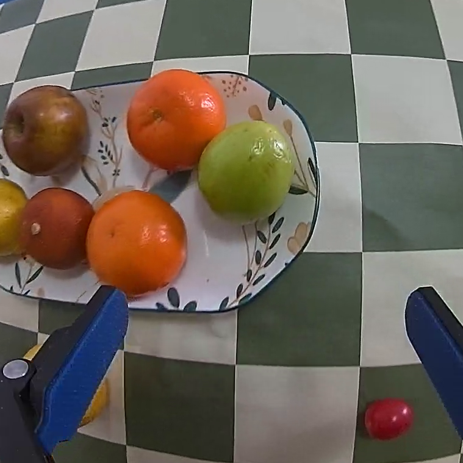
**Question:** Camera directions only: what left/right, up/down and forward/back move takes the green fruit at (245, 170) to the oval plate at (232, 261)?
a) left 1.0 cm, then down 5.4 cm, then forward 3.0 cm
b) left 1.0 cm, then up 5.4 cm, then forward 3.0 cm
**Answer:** a

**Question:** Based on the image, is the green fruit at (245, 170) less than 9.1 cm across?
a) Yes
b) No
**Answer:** a

